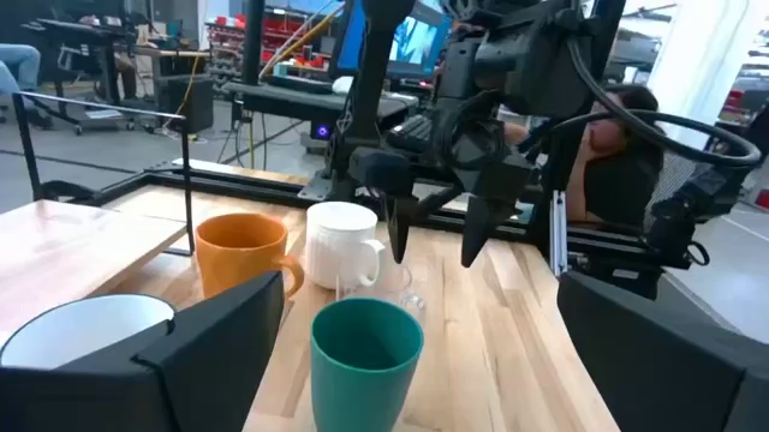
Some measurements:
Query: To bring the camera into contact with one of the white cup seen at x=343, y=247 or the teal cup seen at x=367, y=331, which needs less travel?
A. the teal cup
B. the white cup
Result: A.
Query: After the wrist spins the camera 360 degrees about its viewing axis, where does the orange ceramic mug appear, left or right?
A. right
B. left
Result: B.
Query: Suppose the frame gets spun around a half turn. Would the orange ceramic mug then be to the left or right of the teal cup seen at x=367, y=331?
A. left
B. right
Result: B.
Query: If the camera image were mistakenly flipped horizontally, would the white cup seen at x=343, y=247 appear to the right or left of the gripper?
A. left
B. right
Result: B.
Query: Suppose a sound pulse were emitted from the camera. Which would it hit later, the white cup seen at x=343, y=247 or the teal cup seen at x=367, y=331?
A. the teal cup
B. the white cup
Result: B.
